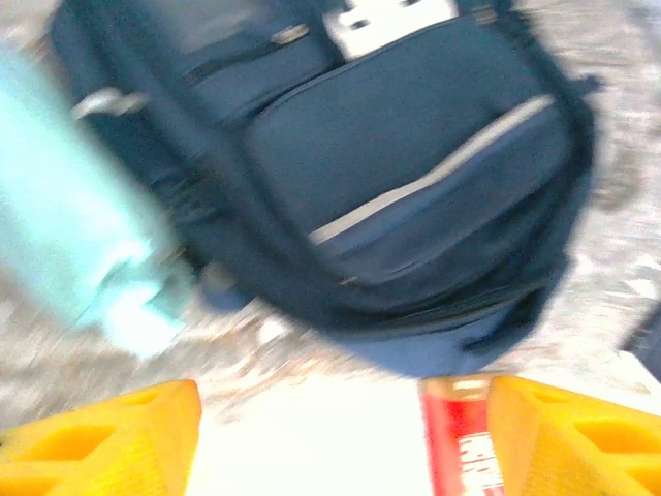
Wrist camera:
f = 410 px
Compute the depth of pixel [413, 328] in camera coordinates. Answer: 25.8 centimeters.
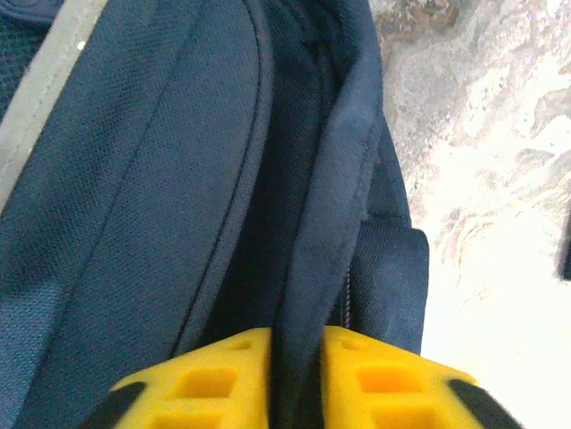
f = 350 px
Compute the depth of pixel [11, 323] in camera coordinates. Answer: 7.7 centimeters.
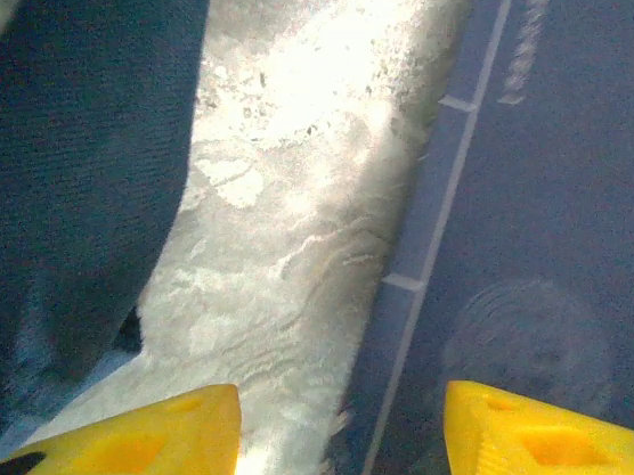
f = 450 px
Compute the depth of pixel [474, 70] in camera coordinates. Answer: 12.9 centimeters.
